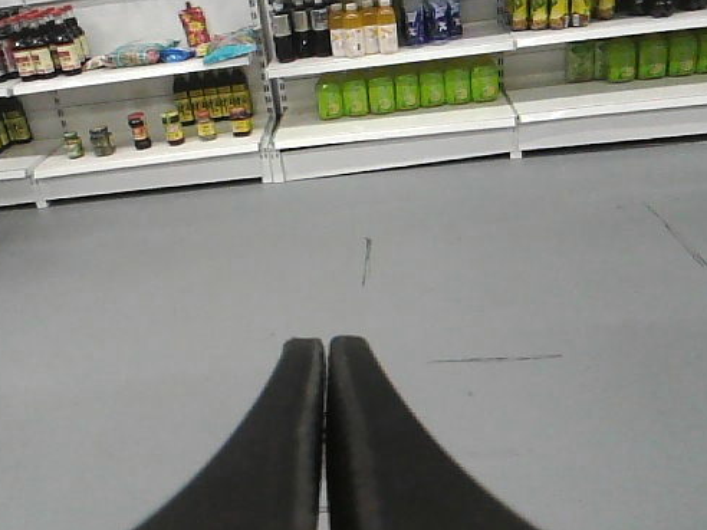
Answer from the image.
Relative to the camera, the spot at pixel (354, 53) sits at a depth of 2.50 m.
The distance from the camera to the spot at pixel (125, 82) is 2.84 m.
The distance separating the spot at pixel (500, 36) and the spot at pixel (538, 68) is roughly 0.34 m.
From the viewpoint of this photo, the spot at pixel (324, 425) is 0.11 m away.
